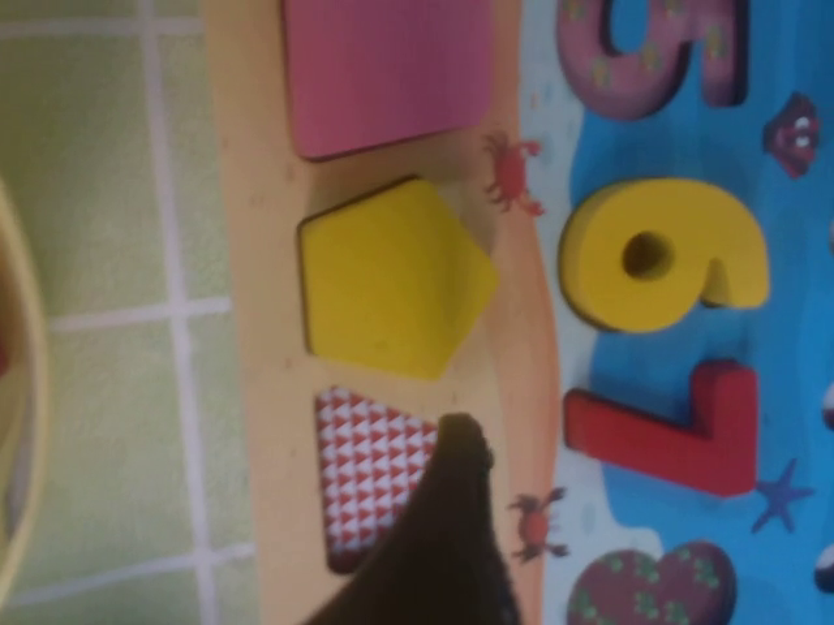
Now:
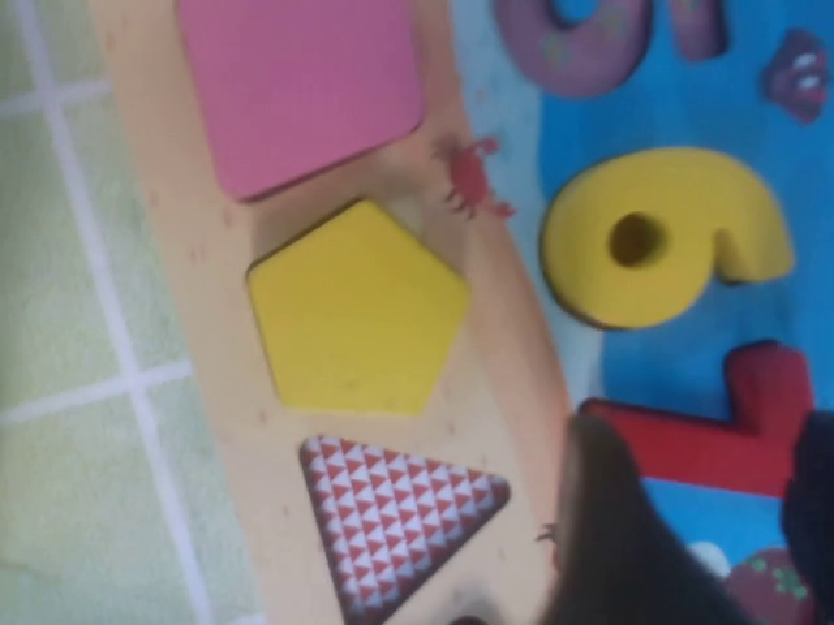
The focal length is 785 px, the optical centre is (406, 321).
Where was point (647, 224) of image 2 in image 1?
[656, 243]
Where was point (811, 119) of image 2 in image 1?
[799, 176]
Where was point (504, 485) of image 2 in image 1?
[489, 455]
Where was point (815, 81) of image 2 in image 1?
[807, 142]
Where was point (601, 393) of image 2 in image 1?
[586, 386]
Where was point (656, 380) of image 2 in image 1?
[634, 381]
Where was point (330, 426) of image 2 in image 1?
[348, 379]
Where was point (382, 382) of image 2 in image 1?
[408, 346]
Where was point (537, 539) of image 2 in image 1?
[509, 507]
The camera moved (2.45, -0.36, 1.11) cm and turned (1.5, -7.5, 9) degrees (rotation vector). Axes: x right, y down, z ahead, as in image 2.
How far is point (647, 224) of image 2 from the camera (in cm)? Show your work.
Match in image 1: (656, 243)
Lens distortion: small
Without the rotation = (656, 243) rotated by (-1.5, 7.5, -9) degrees = (759, 212)
Shift in x = 759 - 647 = 112 px
Pixels from centre = 759 - 406 = 353 px
Depth = (focal length × move right - pixels from centre × move ahead) / shift = (785 × 2.45 - 353 × 1.11) / 112 = (1923.25 - 391.83) / 112 = 1531.42 / 112 = 13.7 cm
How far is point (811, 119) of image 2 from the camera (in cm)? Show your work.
Match in image 1: (799, 176)
Lens distortion: small
Without the rotation = (799, 176) rotated by (-1.5, 7.5, -9) degrees = (905, 115)
Shift in x = 905 - 811 = 94 px
Pixels from centre = 905 - 406 = 499 px
Depth = (focal length × move right - pixels from centre × move ahead) / shift = (785 × 2.45 - 499 × 1.11) / 94 = (1923.25 - 553.89) / 94 = 1369.36 / 94 = 14.6 cm
